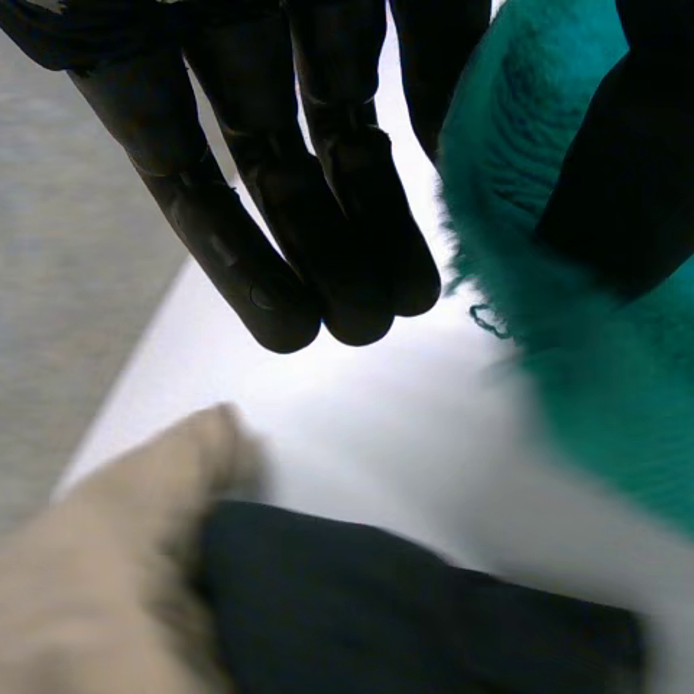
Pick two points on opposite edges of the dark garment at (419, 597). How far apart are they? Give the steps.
Real size ≈ 14.1 cm
Opposite edges: (206, 597), (564, 597)
Apparent size = 564 - 206 = 358 px
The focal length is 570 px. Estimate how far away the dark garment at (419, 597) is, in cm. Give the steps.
Distance = focal length × real size / apparent size = 570 × 14.1 / 358 = 22.4 cm
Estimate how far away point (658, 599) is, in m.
0.204
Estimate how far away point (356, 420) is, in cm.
33.7
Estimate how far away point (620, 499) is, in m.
0.228
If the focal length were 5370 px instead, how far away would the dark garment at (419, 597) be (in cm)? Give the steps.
Distance = focal length × real size / apparent size = 5370 × 14.1 / 358 = 211.5 cm
